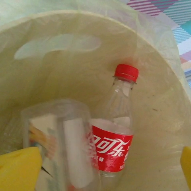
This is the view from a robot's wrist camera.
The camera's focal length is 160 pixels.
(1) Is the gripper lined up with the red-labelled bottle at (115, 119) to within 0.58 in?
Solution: no
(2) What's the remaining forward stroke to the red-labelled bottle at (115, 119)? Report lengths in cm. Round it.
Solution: 9 cm
